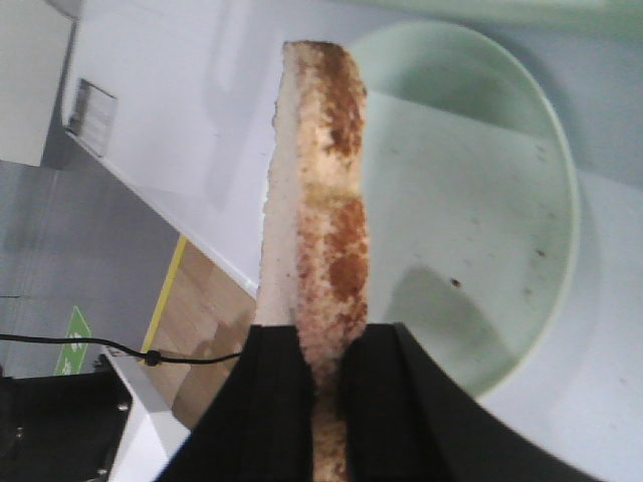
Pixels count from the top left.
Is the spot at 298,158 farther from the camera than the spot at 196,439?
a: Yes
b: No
a

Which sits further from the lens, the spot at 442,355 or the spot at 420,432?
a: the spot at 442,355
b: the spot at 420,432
a

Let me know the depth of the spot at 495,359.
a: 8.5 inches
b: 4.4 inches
a

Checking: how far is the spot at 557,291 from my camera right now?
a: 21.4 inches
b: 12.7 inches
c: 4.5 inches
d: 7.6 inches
d

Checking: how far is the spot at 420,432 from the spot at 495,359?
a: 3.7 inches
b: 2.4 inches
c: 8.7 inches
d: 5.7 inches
d

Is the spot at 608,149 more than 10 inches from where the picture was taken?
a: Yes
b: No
b

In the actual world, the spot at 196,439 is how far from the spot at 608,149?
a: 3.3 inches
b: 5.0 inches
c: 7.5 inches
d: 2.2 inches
c

